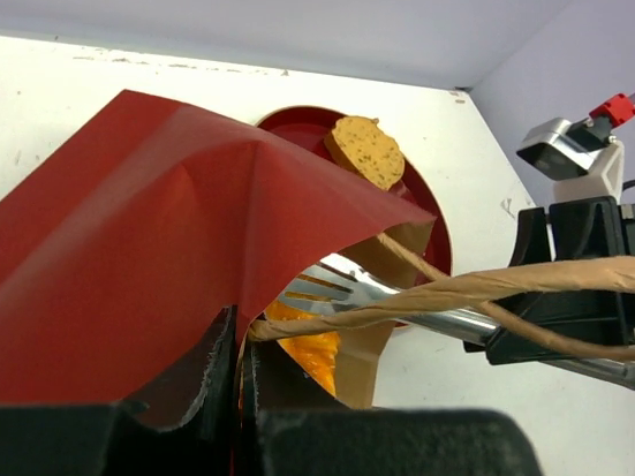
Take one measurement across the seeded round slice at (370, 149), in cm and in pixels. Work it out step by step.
Actual size: about 10.8 cm
Opposite edges: (332, 129), (403, 167)
Size in pixels = sqrt((403 - 332)^2 + (167 - 129)^2) = 81 px
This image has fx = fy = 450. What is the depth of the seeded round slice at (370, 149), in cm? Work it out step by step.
Distance from the camera = focal length * actual size / size in pixels = 450 * 10.8 / 81 = 60.0 cm
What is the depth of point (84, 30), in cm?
51.4
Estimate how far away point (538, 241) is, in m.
0.33
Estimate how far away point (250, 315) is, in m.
0.12
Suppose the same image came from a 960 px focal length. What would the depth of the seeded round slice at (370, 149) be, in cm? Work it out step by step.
Distance from the camera = focal length * actual size / size in pixels = 960 * 10.8 / 81 = 128.0 cm
